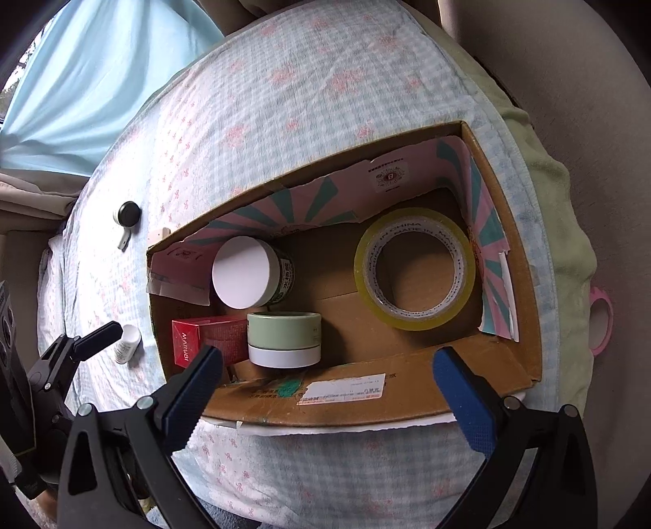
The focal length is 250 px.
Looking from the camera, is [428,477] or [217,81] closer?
[428,477]

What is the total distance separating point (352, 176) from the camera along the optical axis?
0.16 meters

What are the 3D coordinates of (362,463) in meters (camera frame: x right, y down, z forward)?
(0.040, 0.203, 0.217)

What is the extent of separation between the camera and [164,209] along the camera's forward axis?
0.36 metres

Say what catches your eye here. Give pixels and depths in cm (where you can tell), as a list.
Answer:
- pink ring (602, 322)
- cardboard box (407, 403): 13.5 cm
- white-lidded jar (244, 272): 22.0 cm
- red MARUBI box (204, 340)
- white lid (284, 357): 19.6 cm
- yellow tape roll (415, 269): 21.8 cm

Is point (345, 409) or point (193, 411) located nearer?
point (193, 411)

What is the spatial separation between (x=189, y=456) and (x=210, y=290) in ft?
1.10

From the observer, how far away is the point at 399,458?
206 millimetres

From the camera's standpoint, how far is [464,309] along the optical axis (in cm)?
19.7

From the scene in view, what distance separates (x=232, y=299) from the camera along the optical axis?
224 mm

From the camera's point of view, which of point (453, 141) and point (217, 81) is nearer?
point (453, 141)

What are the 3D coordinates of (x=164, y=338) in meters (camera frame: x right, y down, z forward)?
(-0.172, 0.064, 0.219)

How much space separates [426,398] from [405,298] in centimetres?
10.4

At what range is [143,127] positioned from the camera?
42.9cm

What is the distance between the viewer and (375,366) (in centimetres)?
20.1

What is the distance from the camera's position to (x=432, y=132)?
127 millimetres

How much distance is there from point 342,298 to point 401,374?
98mm

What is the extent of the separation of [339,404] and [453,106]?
30.9 cm
